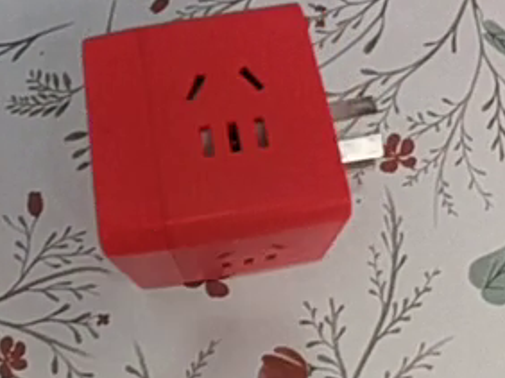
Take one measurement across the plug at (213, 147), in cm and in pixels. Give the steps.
Real size ≈ 5.7 cm
Edges: (92, 165), (333, 130)
Size in the image = √((333 - 92)² + (165 - 130)²) = 244 px
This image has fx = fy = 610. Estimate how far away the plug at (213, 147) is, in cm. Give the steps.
Distance from the camera = focal length × real size / size in the image = 610 × 5.7 / 244 = 14.2 cm
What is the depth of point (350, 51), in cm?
21.3
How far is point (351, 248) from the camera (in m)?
0.186
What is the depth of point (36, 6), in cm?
23.4
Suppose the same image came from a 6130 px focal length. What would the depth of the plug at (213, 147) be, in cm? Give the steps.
Distance from the camera = focal length × real size / size in the image = 6130 × 5.7 / 244 = 143.2 cm
